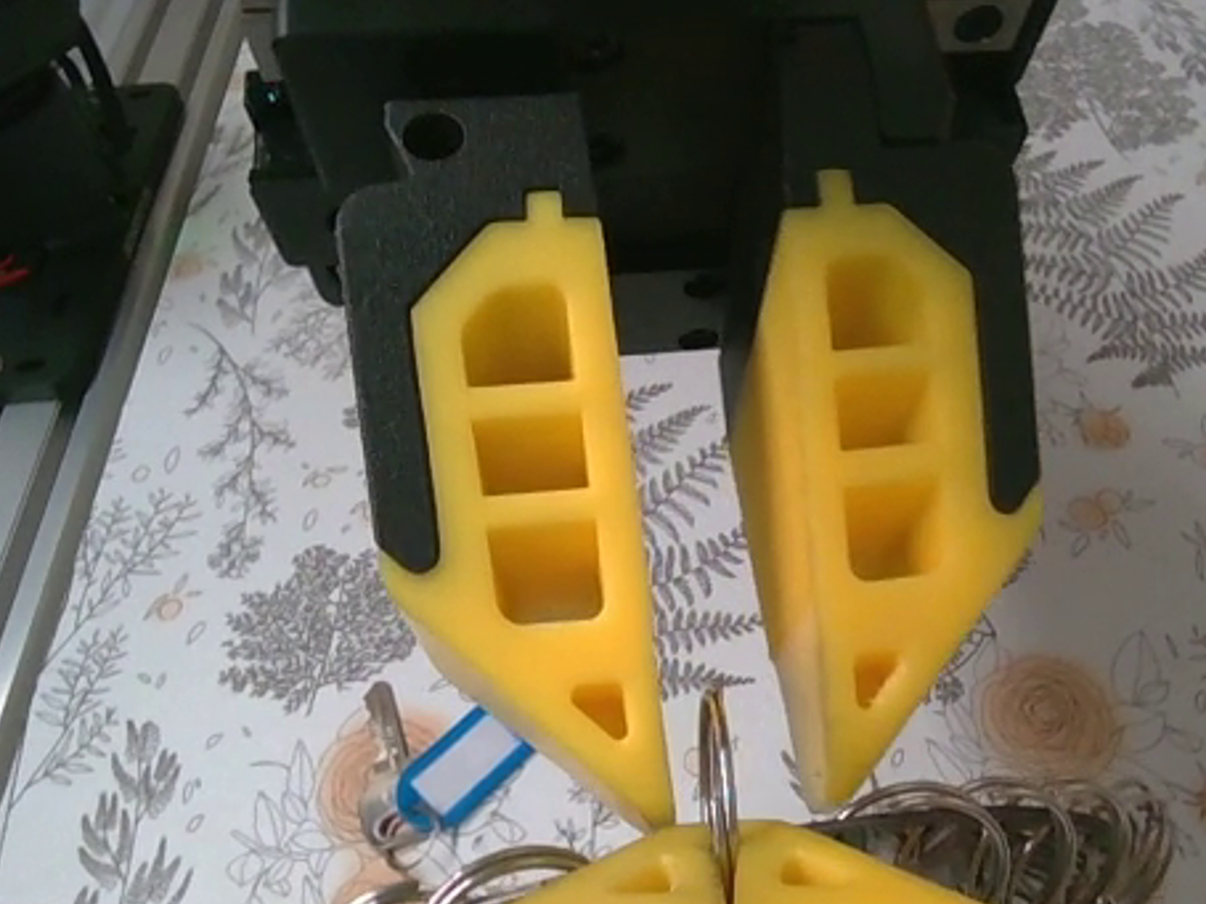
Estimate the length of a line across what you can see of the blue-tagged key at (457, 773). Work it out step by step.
Physical size ≈ 2.2 cm
Opposite edges: (432, 746), (483, 800)
Size in the image = √((483 - 432)² + (800 - 746)²) = 74 px
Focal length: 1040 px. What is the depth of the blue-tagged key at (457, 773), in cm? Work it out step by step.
Depth = focal length · physical size / size in the image = 1040 · 2.2 / 74 = 30.9 cm
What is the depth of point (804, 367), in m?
0.108
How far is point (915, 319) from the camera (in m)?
0.112
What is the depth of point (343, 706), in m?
0.314
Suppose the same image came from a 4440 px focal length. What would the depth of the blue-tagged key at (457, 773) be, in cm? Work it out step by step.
Depth = focal length · physical size / size in the image = 4440 · 2.2 / 74 = 132.0 cm
